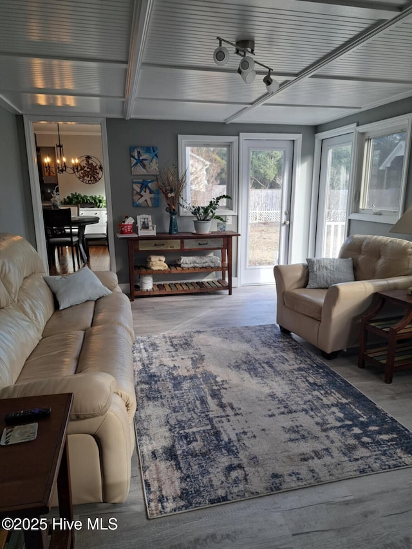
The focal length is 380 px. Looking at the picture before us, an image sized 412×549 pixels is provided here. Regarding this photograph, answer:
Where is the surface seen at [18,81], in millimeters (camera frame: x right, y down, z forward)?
(-1506, -1556, 3092)

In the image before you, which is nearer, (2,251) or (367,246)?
(2,251)

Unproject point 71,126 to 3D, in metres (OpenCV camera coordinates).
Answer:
(-2.95, -3.25, 8.43)

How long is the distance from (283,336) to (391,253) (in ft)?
4.01

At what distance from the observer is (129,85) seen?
3188 mm

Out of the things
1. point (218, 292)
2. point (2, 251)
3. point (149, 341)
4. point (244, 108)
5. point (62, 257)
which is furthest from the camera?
point (62, 257)

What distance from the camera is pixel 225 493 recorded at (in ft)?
5.83

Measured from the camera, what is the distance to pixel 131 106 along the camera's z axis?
397 centimetres

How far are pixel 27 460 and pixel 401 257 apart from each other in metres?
3.17

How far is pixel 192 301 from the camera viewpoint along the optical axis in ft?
16.1

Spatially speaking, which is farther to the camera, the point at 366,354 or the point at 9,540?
the point at 366,354

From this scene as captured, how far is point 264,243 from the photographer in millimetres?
5668

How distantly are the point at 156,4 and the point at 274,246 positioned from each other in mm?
4154

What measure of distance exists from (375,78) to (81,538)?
3.69 meters

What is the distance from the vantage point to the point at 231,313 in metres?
4.40

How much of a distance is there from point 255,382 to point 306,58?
7.55 ft

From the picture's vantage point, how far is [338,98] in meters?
3.85

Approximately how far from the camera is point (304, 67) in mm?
2850

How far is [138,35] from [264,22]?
696 millimetres

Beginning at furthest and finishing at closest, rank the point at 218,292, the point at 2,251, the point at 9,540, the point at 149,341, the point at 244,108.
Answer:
the point at 218,292 > the point at 244,108 > the point at 149,341 > the point at 2,251 > the point at 9,540

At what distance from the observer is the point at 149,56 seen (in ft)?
8.26

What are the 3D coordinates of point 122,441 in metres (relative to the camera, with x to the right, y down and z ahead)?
(-0.36, 0.71, 1.64)
